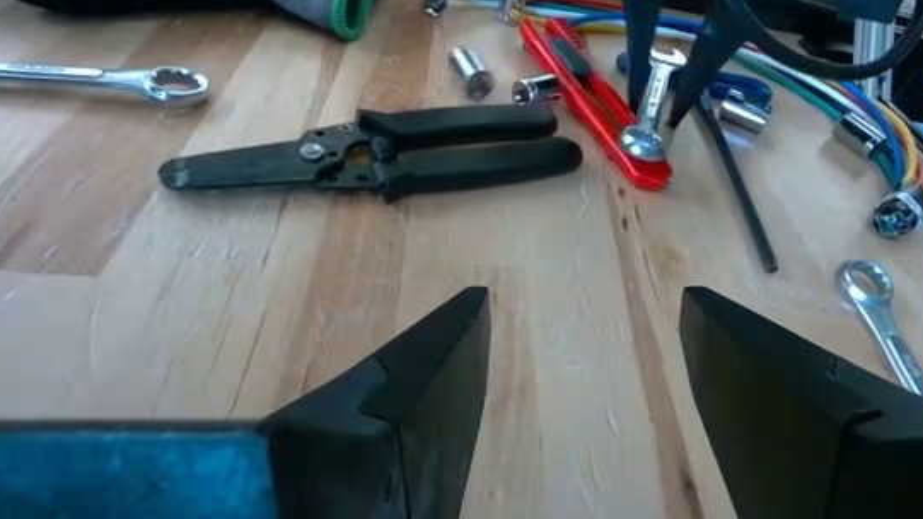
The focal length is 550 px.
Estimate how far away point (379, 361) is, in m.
0.072
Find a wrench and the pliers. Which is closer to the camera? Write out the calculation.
Wrench: at (644, 142), depth ≈ 26.0 cm
Pliers: at (374, 154), depth ≈ 22.0 cm
Compare the depths: 22.0 < 26.0
Answer: pliers
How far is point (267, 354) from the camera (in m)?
0.155
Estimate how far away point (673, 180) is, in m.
0.268
